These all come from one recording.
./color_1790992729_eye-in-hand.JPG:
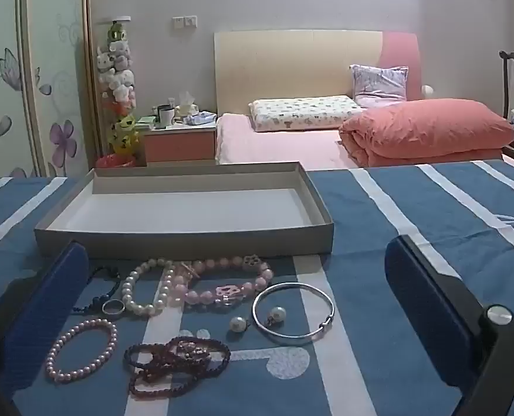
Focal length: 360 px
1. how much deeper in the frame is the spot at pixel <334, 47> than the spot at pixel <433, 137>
3 feet.
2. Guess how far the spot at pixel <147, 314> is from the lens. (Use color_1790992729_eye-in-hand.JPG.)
1 foot.
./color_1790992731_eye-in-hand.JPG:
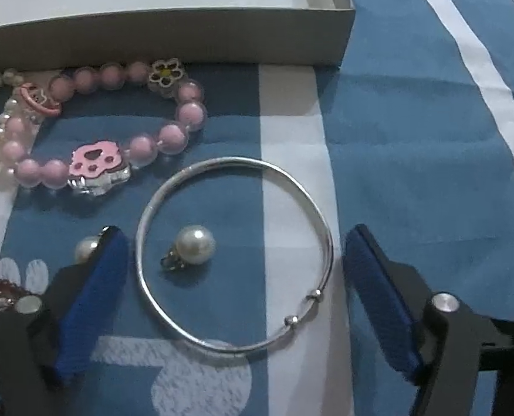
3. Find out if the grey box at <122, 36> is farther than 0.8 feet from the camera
Nope.
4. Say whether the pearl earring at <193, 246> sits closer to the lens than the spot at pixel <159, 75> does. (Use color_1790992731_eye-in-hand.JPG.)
Yep.
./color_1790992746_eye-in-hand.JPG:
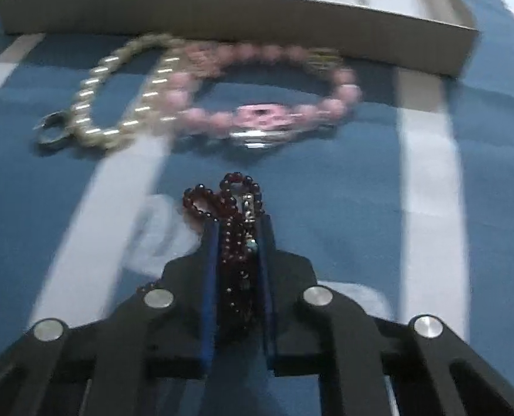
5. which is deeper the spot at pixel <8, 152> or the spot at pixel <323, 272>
The spot at pixel <8, 152>.
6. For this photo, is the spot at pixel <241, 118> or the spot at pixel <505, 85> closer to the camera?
The spot at pixel <241, 118>.
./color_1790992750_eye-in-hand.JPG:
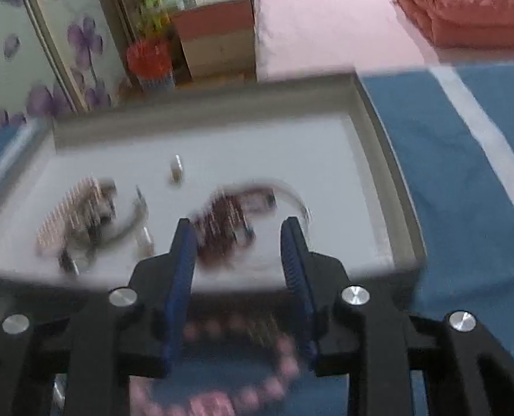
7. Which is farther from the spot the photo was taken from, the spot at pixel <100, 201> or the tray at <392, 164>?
The spot at pixel <100, 201>.
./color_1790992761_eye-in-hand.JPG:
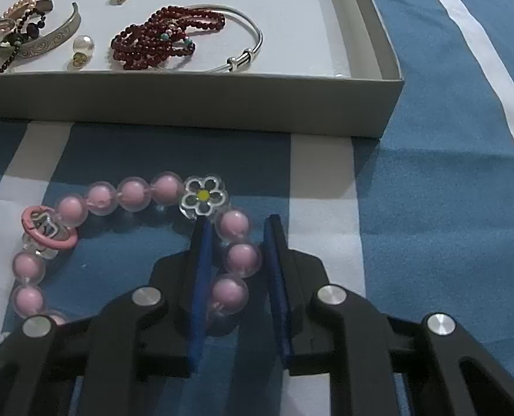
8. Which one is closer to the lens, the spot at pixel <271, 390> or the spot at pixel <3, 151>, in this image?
The spot at pixel <271, 390>.
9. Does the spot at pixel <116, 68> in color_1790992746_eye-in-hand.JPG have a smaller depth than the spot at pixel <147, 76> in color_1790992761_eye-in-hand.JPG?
Nope.
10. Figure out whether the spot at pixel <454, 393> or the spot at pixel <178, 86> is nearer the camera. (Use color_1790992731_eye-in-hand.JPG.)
The spot at pixel <454, 393>.
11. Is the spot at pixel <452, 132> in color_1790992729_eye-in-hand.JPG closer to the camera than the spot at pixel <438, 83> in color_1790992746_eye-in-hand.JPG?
Nope.
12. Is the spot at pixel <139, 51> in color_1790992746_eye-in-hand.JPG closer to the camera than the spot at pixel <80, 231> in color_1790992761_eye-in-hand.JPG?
Nope.
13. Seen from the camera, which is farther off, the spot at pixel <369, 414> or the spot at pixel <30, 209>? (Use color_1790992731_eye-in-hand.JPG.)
The spot at pixel <30, 209>.
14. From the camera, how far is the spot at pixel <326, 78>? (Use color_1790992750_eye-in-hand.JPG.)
1 foot.
